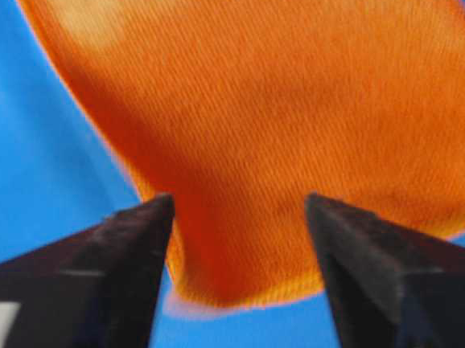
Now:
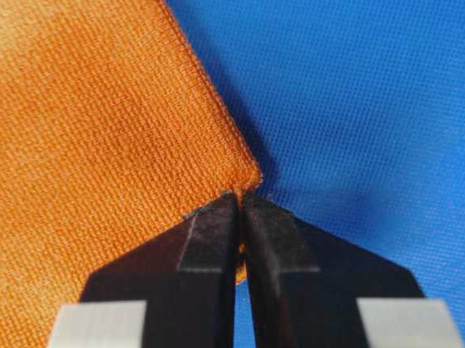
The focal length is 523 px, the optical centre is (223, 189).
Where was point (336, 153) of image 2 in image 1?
out of view
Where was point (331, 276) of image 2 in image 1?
on the gripper
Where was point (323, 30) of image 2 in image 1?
out of view
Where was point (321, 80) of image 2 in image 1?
out of view
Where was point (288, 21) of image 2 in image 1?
out of view
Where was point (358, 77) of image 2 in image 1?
out of view
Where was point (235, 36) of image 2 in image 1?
out of view
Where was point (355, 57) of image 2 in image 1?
out of view
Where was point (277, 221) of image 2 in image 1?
on the gripper
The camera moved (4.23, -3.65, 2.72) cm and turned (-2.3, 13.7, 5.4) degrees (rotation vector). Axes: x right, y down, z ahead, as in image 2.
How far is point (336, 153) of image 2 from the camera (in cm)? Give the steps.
Match in image 1: out of view, so can't triangulate
Depth ≈ 15.7 cm
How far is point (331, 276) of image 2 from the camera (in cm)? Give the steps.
Match in image 1: it moves with the camera, so can't triangulate
Depth ≈ 8.2 cm
